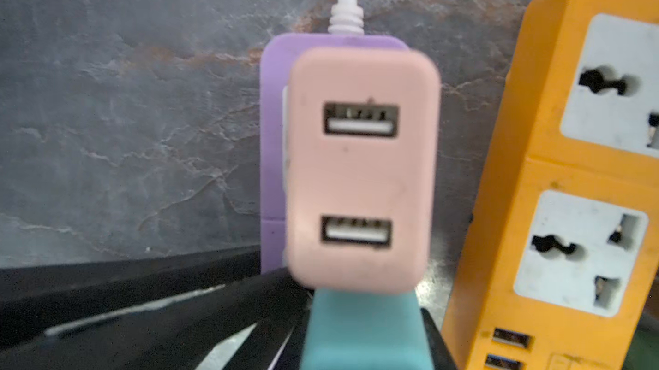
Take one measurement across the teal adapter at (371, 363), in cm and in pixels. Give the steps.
Physical size ≈ 2.5 cm
Edges: (301, 363), (432, 363)
Apparent size = 432 − 301 = 131 px
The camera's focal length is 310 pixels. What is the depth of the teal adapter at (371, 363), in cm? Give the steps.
Depth = focal length × physical size / apparent size = 310 × 2.5 / 131 = 5.9 cm
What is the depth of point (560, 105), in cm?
9.2
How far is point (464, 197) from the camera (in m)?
0.13
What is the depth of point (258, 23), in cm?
12.5
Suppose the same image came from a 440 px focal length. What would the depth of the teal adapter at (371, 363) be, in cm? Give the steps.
Depth = focal length × physical size / apparent size = 440 × 2.5 / 131 = 8.4 cm
